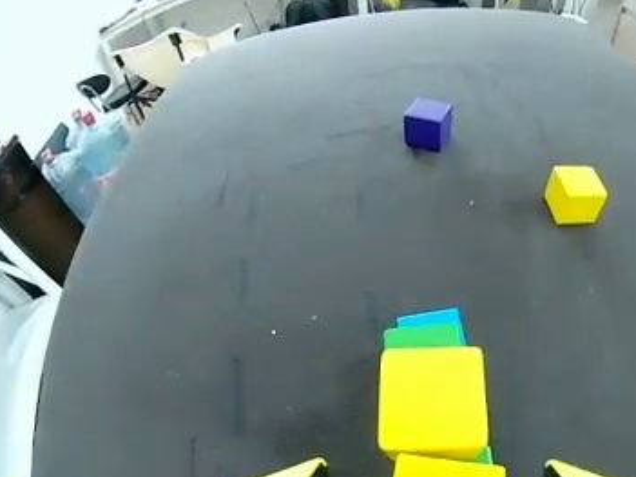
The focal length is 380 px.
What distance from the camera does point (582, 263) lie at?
7.95 inches

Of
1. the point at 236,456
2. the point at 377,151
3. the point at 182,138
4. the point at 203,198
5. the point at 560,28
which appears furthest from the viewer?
the point at 560,28

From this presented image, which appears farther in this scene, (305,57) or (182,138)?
(305,57)

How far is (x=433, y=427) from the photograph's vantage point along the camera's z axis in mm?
91

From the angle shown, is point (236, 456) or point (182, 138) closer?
point (236, 456)

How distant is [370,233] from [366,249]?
0.014 metres

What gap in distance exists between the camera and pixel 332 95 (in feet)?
1.287

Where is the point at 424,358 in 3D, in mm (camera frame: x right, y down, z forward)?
(31, 35, 104)

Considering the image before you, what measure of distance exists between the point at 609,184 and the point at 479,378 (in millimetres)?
249

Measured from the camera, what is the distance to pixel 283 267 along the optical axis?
0.257 metres

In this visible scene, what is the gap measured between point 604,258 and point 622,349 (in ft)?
0.221

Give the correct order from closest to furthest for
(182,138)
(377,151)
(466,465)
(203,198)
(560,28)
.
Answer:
(466,465) < (377,151) < (203,198) < (182,138) < (560,28)

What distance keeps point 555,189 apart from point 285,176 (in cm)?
20.9

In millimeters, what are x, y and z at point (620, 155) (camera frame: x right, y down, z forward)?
(257, -93, 259)

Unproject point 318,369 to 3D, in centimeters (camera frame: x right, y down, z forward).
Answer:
(-0.2, 7.2, 20.5)

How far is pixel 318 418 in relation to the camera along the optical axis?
7.36 inches

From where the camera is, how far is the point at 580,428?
0.142m

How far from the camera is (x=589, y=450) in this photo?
5.22 inches

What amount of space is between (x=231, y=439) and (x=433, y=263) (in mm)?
162

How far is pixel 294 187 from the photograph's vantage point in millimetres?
306

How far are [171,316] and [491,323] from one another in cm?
21.6

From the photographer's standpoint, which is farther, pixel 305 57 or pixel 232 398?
pixel 305 57

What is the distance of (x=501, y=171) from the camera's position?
0.881 ft
